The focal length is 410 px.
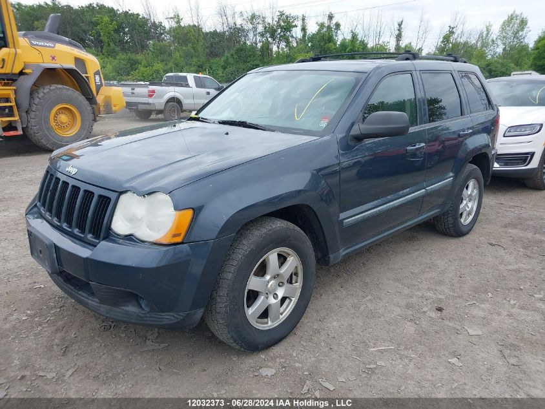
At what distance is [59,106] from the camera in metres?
8.43

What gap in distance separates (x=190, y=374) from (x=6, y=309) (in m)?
1.56

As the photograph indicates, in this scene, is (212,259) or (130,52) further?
(130,52)

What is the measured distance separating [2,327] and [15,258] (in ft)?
3.80

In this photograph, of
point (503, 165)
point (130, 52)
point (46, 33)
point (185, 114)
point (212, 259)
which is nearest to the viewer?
point (212, 259)

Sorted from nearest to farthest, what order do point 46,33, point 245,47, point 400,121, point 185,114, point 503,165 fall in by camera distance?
point 400,121, point 503,165, point 46,33, point 185,114, point 245,47

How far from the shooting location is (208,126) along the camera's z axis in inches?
131

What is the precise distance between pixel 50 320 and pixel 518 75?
963 centimetres

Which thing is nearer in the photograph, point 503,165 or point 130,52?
point 503,165

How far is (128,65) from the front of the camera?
28.5 metres

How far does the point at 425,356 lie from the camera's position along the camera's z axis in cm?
259

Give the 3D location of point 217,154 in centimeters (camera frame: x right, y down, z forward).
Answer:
(-34, -31, 255)

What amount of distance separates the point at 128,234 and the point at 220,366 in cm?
99

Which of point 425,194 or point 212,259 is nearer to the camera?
point 212,259

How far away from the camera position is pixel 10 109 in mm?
7774

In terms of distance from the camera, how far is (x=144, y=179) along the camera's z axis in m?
2.22

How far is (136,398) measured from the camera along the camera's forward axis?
7.28ft

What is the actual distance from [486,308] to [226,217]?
2246mm

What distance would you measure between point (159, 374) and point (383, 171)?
211 centimetres

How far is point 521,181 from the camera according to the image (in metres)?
7.05

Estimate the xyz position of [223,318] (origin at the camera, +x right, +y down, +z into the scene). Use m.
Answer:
(-0.27, 0.64, 2.31)

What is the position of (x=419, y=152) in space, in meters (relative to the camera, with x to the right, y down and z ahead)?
(1.25, -0.44, 3.51)

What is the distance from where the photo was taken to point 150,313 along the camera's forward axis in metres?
2.18
